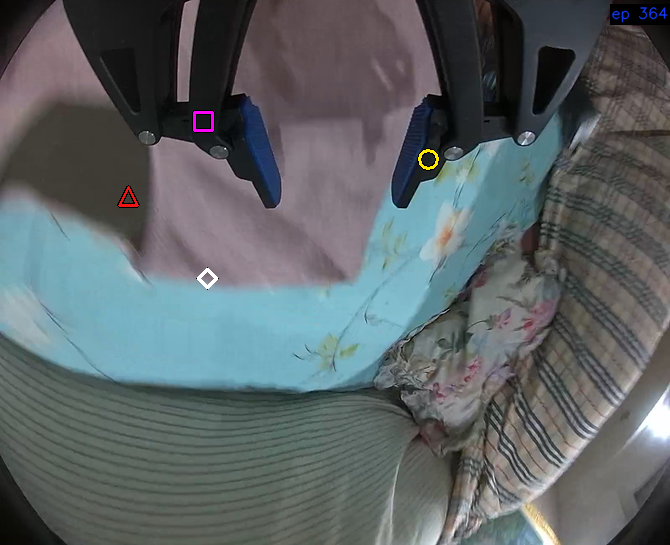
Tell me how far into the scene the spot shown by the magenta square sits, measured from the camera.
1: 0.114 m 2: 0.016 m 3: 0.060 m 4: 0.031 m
3
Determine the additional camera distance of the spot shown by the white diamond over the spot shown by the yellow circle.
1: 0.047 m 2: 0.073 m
2
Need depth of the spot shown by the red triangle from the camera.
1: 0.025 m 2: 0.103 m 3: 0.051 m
2
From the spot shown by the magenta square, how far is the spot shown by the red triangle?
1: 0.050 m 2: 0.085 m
2
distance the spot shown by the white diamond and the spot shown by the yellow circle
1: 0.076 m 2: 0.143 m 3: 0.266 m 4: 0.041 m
2
